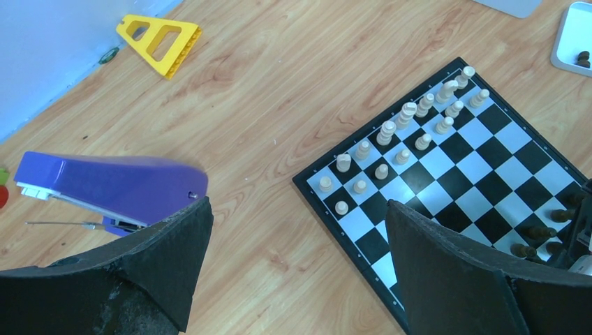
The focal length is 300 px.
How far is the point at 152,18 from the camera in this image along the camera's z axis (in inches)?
18.64

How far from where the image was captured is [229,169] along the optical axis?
1.371ft

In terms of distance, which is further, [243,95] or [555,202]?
[243,95]

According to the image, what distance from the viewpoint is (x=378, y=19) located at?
449 millimetres

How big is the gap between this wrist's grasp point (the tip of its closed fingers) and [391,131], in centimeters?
23.1

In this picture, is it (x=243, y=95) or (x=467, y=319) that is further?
(x=243, y=95)

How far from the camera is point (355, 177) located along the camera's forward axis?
0.381 m

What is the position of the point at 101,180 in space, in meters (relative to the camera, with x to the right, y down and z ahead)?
(-0.170, 0.009, 0.255)

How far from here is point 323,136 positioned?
0.415 m

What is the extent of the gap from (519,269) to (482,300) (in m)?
0.011

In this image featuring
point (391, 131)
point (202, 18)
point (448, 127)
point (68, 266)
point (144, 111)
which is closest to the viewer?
point (68, 266)

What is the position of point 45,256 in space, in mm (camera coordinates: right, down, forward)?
(-356, 120, 414)

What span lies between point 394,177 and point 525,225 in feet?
0.515

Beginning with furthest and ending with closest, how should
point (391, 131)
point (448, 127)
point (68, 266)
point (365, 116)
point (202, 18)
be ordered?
point (202, 18)
point (365, 116)
point (448, 127)
point (391, 131)
point (68, 266)

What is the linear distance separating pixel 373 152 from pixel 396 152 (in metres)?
0.028

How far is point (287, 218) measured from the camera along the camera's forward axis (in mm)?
394

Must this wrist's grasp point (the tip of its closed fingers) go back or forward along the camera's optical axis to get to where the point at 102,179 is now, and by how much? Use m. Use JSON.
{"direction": "forward", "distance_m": 0.107}

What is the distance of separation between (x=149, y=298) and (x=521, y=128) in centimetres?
43.9

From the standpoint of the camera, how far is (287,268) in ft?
1.245

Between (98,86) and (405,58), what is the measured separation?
471 millimetres

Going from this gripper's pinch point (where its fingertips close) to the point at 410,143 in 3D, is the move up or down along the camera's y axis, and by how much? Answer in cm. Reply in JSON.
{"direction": "up", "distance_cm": 5.2}

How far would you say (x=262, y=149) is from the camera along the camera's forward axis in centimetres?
41.9

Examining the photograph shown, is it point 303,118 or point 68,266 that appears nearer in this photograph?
point 68,266

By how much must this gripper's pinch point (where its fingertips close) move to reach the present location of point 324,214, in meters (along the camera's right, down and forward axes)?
(0.031, 0.037, 0.226)

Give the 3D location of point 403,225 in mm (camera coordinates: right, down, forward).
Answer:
(42, 23, 124)

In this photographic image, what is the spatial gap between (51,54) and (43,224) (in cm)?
24.7

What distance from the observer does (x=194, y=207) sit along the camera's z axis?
0.411 ft
